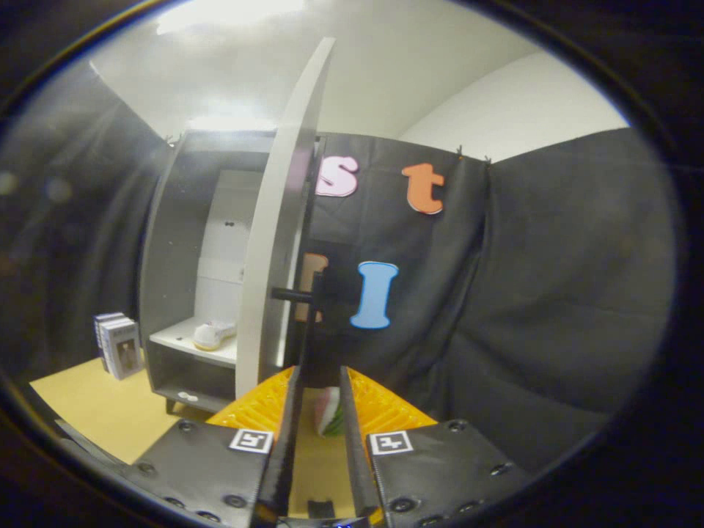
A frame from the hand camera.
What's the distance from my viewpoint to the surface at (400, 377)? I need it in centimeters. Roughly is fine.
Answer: 96
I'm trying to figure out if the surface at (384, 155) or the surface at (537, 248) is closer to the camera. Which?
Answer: surface at (537, 248)
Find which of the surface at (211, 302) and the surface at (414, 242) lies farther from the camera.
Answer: surface at (414, 242)
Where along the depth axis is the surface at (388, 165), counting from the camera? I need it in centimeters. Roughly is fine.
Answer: 95
